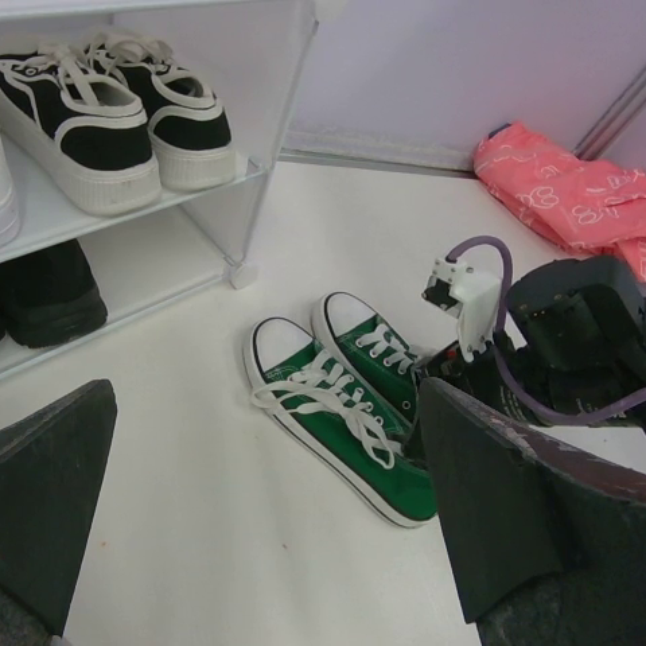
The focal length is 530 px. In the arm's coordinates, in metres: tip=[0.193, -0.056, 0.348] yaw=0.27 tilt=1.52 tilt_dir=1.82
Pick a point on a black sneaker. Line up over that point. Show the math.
Black sneaker: pixel (80, 121)
Where the gripper would land: (149, 595)
Gap right in the picture ≈ -0.107 m
Gap up in the picture ≈ 0.279 m
Picture right, in the arm's axes = (cos(yaw), sin(yaw)) = (cos(0.27), sin(0.27)) = (0.964, 0.267)
Picture up, in the arm's axes = (-sin(yaw), cos(yaw)) = (-0.267, 0.964)
Move = gap right × picture right + gap up × picture up = -0.107 × (0.964, 0.267) + 0.279 × (-0.267, 0.964) = (-0.178, 0.240) m
New position = tip + move = (0.193, -0.056) + (-0.178, 0.240) = (0.015, 0.184) m
Distance to move = √((-0.178)² + 0.240²) = 0.299 m
Already lined up (within 0.02 m)? 0.299 ≥ 0.02, so no
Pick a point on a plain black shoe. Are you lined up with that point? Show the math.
Plain black shoe: pixel (46, 296)
Where the gripper would land: (149, 595)
Gap right in the picture ≈ -0.124 m
Gap up in the picture ≈ 0.221 m
Picture right, in the arm's axes = (cos(yaw), sin(yaw)) = (cos(0.27), sin(0.27)) = (0.964, 0.267)
Picture up, in the arm's axes = (-sin(yaw), cos(yaw)) = (-0.267, 0.964)
Move = gap right × picture right + gap up × picture up = -0.124 × (0.964, 0.267) + 0.221 × (-0.267, 0.964) = (-0.179, 0.180) m
New position = tip + move = (0.193, -0.056) + (-0.179, 0.180) = (0.014, 0.124) m
Distance to move = √((-0.179)² + 0.180²) = 0.254 m
Lined up (within 0.02 m)? 0.254 ≥ 0.02, so no
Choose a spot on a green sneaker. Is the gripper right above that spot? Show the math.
Green sneaker: pixel (304, 389)
Where the gripper would land: (149, 595)
Gap right in the picture ≈ 0.122 m
Gap up in the picture ≈ 0.179 m
Picture right, in the arm's axes = (cos(yaw), sin(yaw)) = (cos(0.27), sin(0.27)) = (0.964, 0.267)
Picture up, in the arm's axes = (-sin(yaw), cos(yaw)) = (-0.267, 0.964)
Move = gap right × picture right + gap up × picture up = 0.122 × (0.964, 0.267) + 0.179 × (-0.267, 0.964) = (0.070, 0.205) m
New position = tip + move = (0.193, -0.056) + (0.070, 0.205) = (0.263, 0.149) m
Distance to move = √(0.070² + 0.205²) = 0.217 m
Lined up (within 0.02 m)? 0.217 ≥ 0.02, so no
